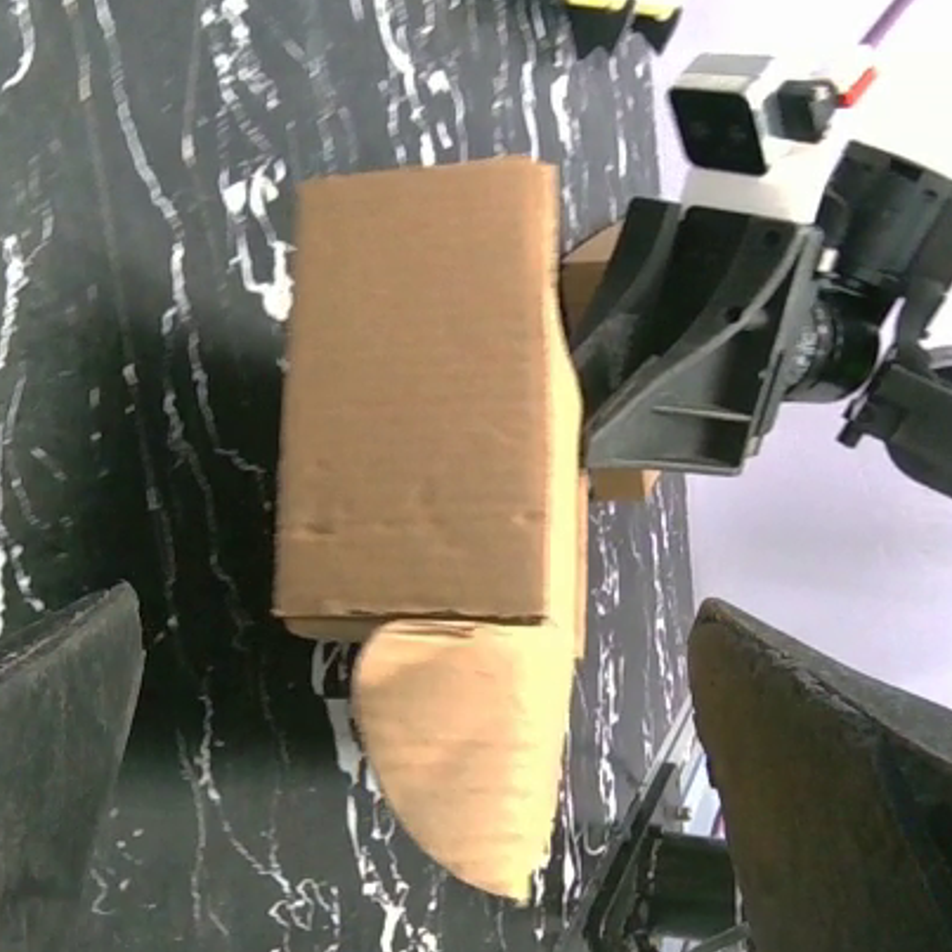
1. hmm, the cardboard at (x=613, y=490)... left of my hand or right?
Right.
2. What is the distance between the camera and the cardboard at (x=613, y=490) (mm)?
519mm.
